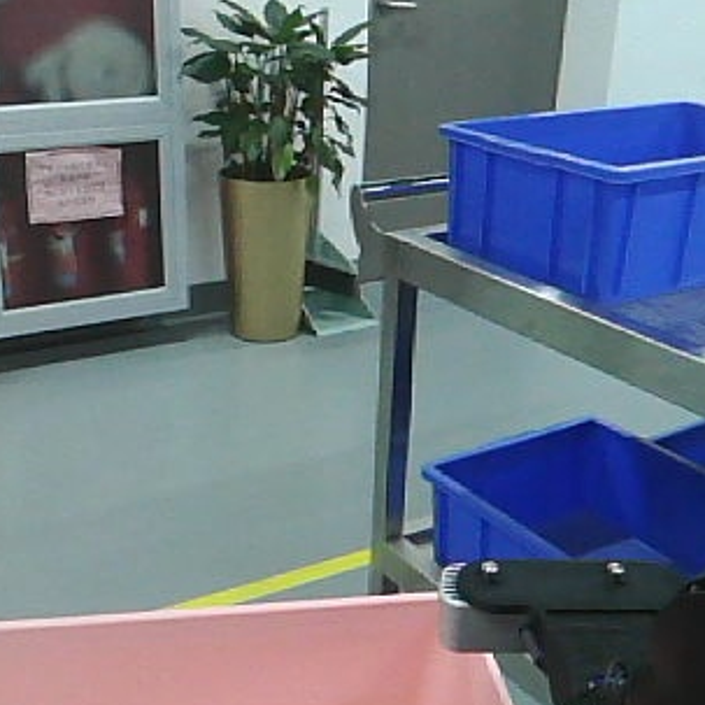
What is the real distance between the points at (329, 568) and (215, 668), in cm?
199.2
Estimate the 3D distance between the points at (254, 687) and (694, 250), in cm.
115.9
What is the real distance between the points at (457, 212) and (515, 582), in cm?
129.6
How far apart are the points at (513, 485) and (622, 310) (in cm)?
44.4
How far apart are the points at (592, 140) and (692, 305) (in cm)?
40.7
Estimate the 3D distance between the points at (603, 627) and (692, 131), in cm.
160.1
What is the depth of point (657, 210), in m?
1.414
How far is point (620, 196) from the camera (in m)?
1.369
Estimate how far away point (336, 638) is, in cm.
51.0
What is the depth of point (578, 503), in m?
1.883
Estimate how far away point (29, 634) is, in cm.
48.0
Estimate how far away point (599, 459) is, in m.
1.847
